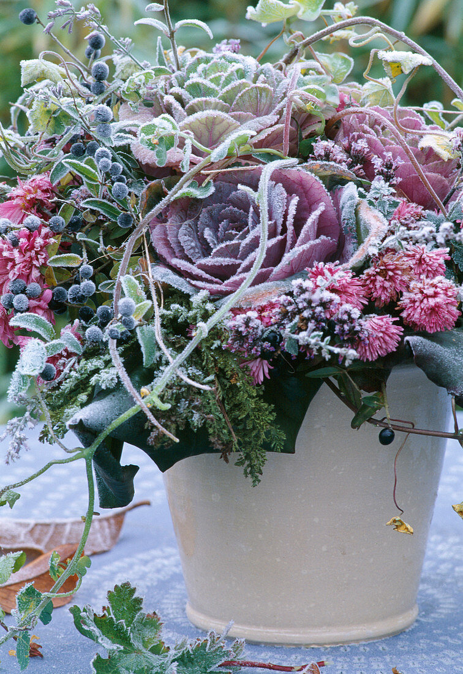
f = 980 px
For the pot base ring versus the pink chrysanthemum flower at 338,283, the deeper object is the pot base ring.
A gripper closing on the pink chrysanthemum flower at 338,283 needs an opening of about 3.8 cm.
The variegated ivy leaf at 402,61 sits 61.4 cm from the camera.
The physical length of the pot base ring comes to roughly 15.3 cm.
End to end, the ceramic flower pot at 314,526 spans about 21.9 cm.
